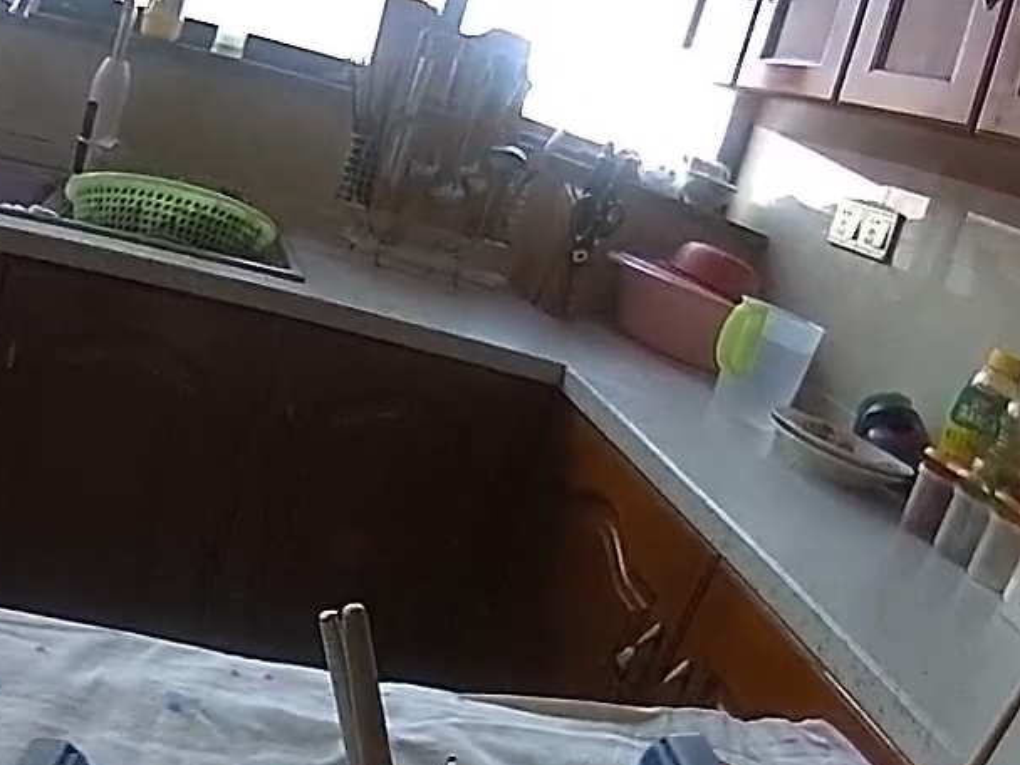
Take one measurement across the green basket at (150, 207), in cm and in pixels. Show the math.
True size ≈ 29.1 cm
Edges: (68, 189), (277, 234)
Apparent size = √((277 − 68)² + (234 − 189)²) = 214 px
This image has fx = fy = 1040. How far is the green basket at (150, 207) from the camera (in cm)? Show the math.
Depth = focal length × true size ÷ apparent size = 1040 × 29.1 ÷ 214 = 141.4 cm
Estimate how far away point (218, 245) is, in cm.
132.0
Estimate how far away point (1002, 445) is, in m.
1.160
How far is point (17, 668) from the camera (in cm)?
48.9
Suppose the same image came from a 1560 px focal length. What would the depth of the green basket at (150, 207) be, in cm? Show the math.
Depth = focal length × true size ÷ apparent size = 1560 × 29.1 ÷ 214 = 212.1 cm
